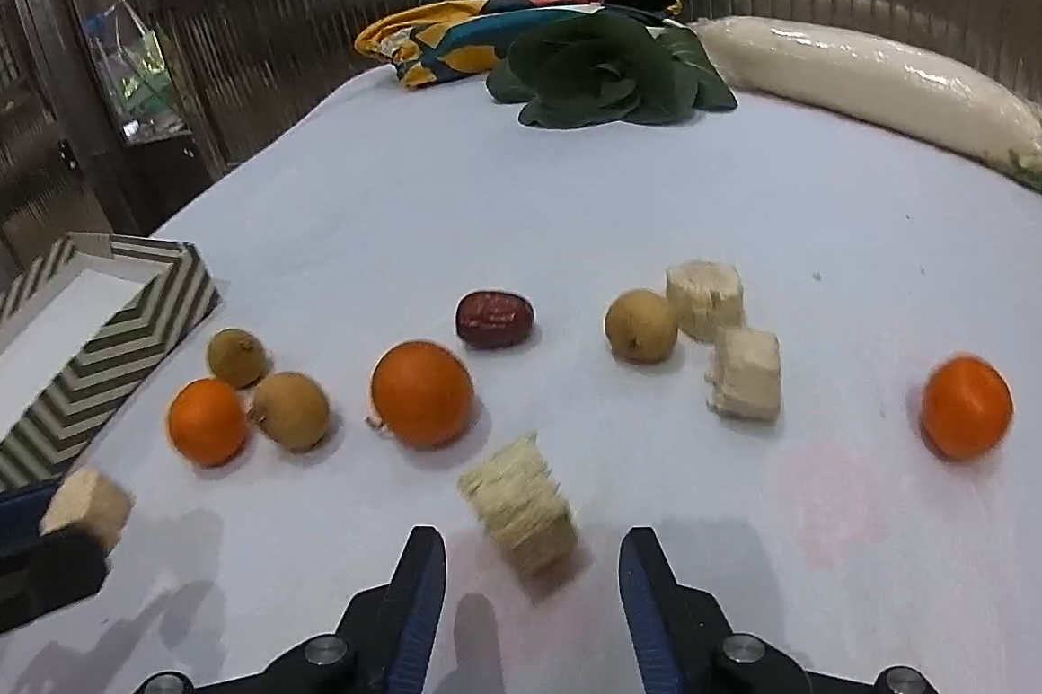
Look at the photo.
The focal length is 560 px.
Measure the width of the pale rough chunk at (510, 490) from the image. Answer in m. 0.019
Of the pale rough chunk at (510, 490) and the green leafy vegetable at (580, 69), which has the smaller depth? pale rough chunk
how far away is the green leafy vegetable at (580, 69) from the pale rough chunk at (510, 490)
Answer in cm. 32.7
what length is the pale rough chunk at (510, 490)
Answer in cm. 3.0
